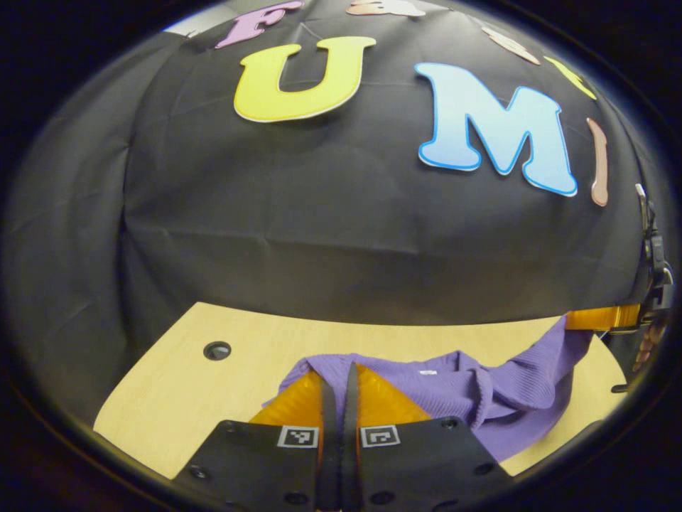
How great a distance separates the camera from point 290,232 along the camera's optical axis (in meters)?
0.47

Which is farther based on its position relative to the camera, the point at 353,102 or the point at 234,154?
the point at 234,154

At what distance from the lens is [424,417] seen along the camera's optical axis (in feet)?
0.23

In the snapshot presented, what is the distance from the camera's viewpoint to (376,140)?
388 mm

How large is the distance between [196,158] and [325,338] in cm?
57.9

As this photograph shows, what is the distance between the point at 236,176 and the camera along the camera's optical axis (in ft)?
1.46

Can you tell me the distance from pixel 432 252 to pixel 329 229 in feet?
0.72

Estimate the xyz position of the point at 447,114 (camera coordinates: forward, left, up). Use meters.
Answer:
(0.347, -0.223, 0.338)

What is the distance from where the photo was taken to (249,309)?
56.2 cm

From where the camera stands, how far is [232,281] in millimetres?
540

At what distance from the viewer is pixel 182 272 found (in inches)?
22.59

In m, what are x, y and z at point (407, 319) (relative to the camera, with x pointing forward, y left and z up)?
(0.505, -0.158, -0.171)

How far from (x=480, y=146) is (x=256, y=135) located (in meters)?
0.48

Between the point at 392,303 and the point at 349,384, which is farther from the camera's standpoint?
the point at 392,303

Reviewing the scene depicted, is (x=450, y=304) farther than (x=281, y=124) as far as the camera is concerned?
Yes

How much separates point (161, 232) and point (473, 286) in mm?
873

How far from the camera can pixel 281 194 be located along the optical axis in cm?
44.6

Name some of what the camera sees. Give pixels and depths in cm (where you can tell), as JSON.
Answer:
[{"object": "black cloth wall", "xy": [339, 235], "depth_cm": 45.6}, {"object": "light wooden table", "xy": [204, 398], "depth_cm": 24.0}, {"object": "purple knit garment", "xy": [489, 391]}]
